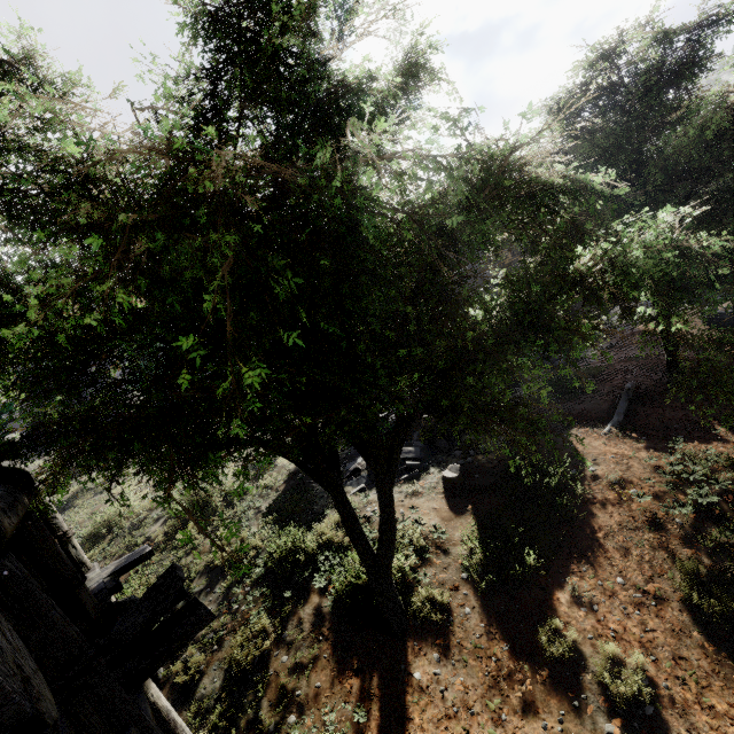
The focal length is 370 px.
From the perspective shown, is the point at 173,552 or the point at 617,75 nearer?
the point at 617,75

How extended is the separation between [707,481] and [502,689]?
5.52m

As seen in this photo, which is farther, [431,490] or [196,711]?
[431,490]

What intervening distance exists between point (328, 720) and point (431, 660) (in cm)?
176

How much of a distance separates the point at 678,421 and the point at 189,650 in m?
12.0

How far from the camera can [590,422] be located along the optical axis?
10039 mm

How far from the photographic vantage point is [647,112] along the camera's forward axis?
754cm

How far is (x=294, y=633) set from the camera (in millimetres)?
6762

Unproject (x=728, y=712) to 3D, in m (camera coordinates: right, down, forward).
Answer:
(4.48, 4.28, 4.54)

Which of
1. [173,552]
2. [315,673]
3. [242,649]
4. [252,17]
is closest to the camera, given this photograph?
[252,17]

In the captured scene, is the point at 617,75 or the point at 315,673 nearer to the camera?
the point at 315,673

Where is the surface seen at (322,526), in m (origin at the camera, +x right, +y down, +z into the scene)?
(-1.03, 3.72, 8.54)

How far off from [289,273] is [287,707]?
7.13 metres

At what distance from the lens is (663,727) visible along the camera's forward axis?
4570mm

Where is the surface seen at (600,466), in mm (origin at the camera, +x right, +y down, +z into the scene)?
(5296, 2251, 8328)

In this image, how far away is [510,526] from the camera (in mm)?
6891

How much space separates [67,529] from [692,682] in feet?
31.7

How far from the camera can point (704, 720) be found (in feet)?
14.9

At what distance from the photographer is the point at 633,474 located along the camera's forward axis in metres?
7.83

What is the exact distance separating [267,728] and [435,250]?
730 centimetres

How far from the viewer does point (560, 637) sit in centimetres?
564

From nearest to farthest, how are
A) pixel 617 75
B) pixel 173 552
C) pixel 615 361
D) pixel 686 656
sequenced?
pixel 686 656 → pixel 617 75 → pixel 173 552 → pixel 615 361

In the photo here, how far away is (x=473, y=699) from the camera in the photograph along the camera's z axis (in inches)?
209
